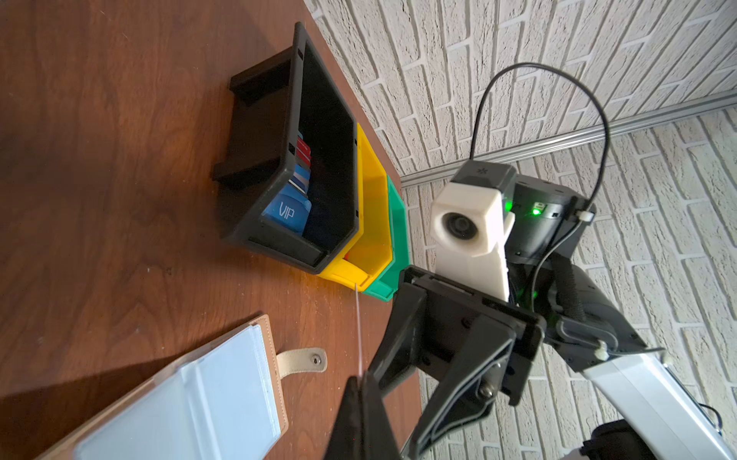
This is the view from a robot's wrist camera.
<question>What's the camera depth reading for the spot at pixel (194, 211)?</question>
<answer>7.7 inches</answer>
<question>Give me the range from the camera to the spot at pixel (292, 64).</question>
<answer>8.2 inches</answer>
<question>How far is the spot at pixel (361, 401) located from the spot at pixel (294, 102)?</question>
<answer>7.6 inches</answer>
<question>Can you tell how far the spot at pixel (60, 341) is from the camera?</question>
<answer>4.9 inches</answer>
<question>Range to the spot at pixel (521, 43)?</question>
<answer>20.8 inches</answer>
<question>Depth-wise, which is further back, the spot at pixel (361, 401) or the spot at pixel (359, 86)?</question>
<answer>The spot at pixel (359, 86)</answer>
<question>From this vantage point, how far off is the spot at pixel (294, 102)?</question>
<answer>7.7 inches</answer>
